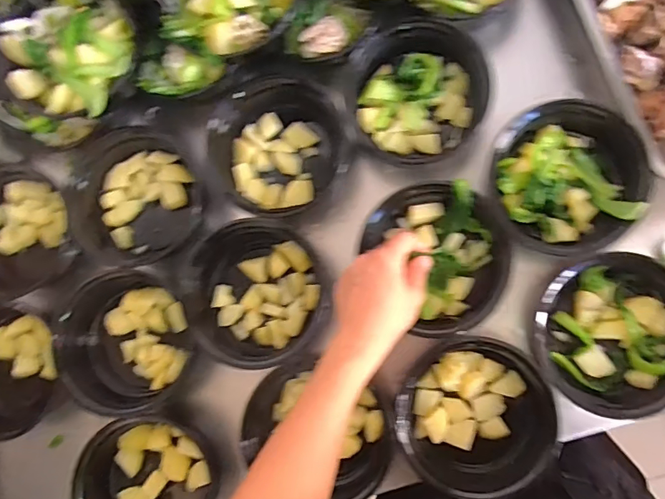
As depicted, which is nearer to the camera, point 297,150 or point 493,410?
point 493,410

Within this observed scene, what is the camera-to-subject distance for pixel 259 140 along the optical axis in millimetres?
609

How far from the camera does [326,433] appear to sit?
1.227 feet

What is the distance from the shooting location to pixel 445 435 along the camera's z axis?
51.1cm

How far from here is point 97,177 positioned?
63.5 centimetres

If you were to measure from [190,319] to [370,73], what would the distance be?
361mm

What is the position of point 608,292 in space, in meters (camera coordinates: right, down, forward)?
(0.302, 0.047, 0.496)

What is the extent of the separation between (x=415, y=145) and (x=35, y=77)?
1.433 ft

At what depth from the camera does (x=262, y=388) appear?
533 mm

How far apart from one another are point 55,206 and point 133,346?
0.212m

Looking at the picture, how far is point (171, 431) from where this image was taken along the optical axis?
0.574 meters

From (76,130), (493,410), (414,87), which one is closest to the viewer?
(493,410)

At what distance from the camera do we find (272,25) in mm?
539

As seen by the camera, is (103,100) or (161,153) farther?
(161,153)

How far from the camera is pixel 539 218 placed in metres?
0.522

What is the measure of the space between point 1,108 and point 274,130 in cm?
34.1

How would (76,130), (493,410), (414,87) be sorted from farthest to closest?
(76,130) → (414,87) → (493,410)

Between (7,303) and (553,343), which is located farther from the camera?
(7,303)

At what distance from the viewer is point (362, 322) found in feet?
1.361

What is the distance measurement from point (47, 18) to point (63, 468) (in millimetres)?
548

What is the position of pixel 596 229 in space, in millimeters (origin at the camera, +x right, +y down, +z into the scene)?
(302, -23, 523)

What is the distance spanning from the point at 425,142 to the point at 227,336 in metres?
0.331

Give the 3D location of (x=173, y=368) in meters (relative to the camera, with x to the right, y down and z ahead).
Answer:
(-0.185, 0.142, 0.575)
